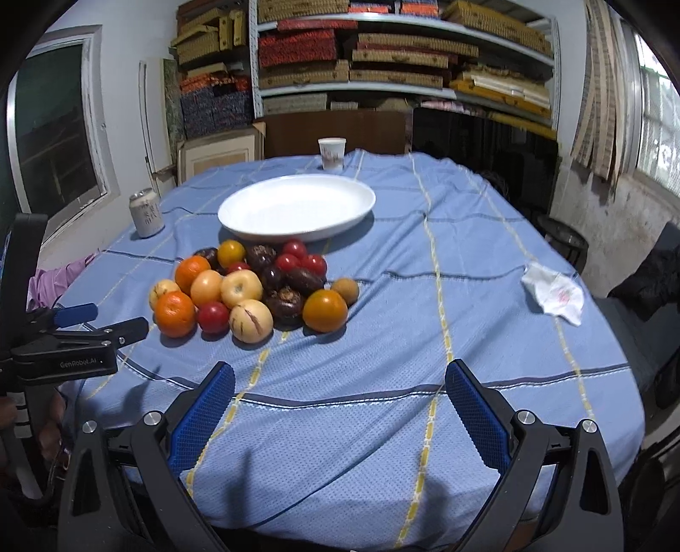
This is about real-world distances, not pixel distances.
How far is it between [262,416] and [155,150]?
181.7 centimetres

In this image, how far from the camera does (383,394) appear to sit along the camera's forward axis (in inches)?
6.64

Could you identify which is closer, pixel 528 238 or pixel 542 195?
pixel 528 238

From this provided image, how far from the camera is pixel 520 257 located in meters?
0.312

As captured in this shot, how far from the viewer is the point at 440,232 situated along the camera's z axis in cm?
36.7

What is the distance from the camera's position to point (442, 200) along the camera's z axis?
464mm

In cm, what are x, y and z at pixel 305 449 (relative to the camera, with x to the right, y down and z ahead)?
(-2.2, 9.9, 14.0)

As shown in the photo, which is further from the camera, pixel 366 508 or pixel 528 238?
pixel 528 238

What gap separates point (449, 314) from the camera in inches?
9.70

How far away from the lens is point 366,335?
231 millimetres

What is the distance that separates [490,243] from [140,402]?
46.4 cm

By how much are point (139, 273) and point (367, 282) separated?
343mm

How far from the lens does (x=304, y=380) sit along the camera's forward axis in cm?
19.0

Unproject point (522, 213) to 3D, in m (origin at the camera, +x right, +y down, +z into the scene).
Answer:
(1.173, -0.492, 1.349)

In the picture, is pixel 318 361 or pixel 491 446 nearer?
pixel 491 446

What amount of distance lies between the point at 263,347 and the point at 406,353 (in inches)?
4.85

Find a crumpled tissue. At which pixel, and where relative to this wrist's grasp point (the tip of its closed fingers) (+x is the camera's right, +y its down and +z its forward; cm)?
[552,292], offset (24.8, -3.3, 10.7)

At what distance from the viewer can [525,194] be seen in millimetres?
1268
